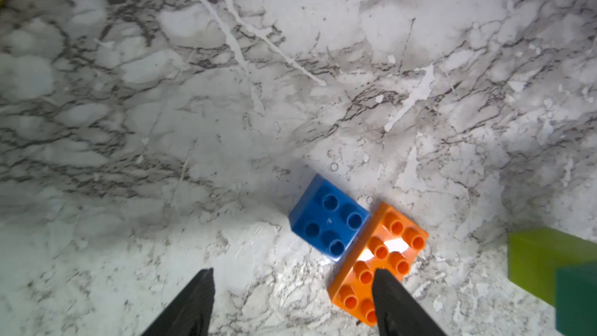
Question: Would pulling the lime brick at x=542, y=250 to the right bring it closer to the centre of the photo?
Answer: no

Question: Suppose the lime brick at x=542, y=250 got nudged directly away from the blue brick at x=326, y=217. Would it move to the right or left in the image?
Answer: right

